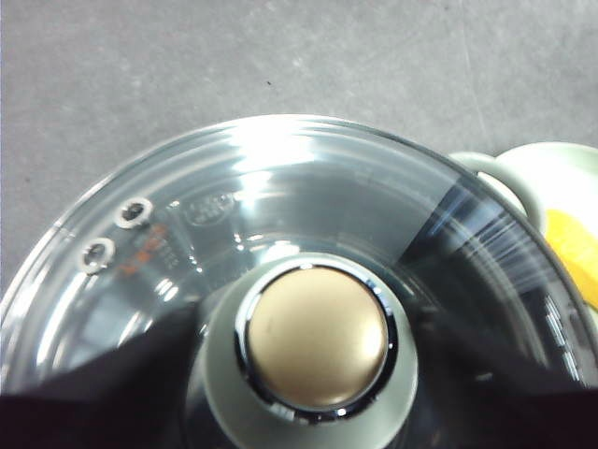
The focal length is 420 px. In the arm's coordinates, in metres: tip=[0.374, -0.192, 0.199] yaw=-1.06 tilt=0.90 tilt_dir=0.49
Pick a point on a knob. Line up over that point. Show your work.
Knob: at (318, 341)
Spot straight below the gripper: (305, 310)
Offset right in the image ≈ 0.001 m
Offset up in the image ≈ -0.022 m
Image right, in the arm's axes = (cos(yaw), sin(yaw)) = (cos(-1.06), sin(-1.06)) = (0.489, -0.872)
Image up, in the arm's axes = (-sin(yaw), cos(yaw)) = (0.872, 0.489)
Move = offset right × image right + offset up × image up = 0.001 × (0.489, -0.872) + (-0.022) × (0.872, 0.489) = (-0.019, -0.012) m
Goal = tip + move = (0.374, -0.192) + (-0.019, -0.012) = (0.355, -0.204) m
Length of the move = √((-0.019)² + (-0.012)²) = 0.022 m
Lined up already (within 0.02 m)? 0.022 ≥ 0.02, so no
